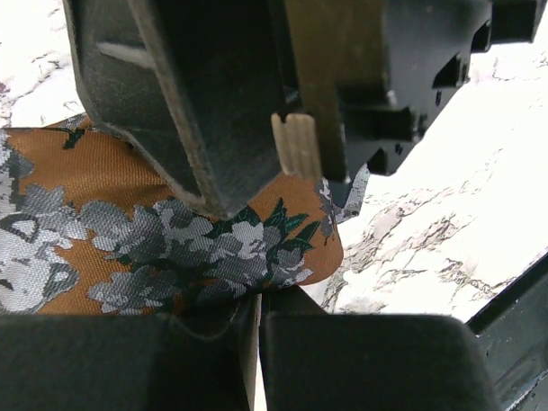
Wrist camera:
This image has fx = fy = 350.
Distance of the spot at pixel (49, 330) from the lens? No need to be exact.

Around 0.03 metres.

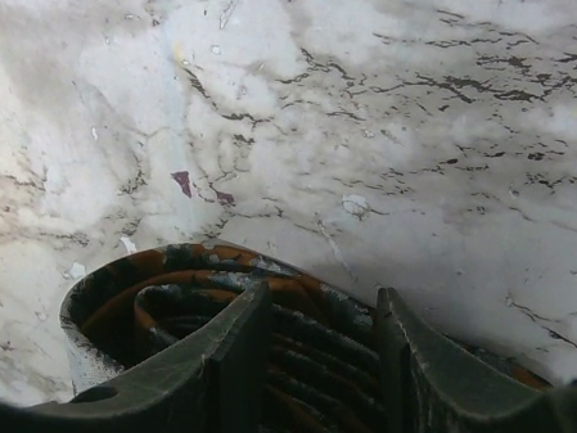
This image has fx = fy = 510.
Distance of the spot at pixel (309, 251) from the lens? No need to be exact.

Around 0.16 metres.

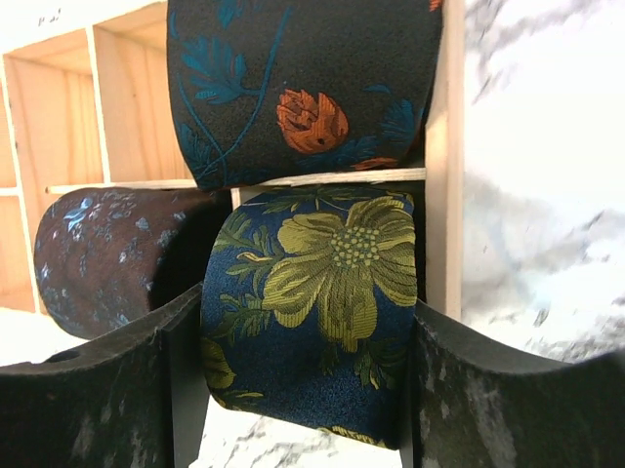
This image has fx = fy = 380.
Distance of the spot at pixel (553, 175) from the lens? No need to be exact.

Around 0.15 metres.

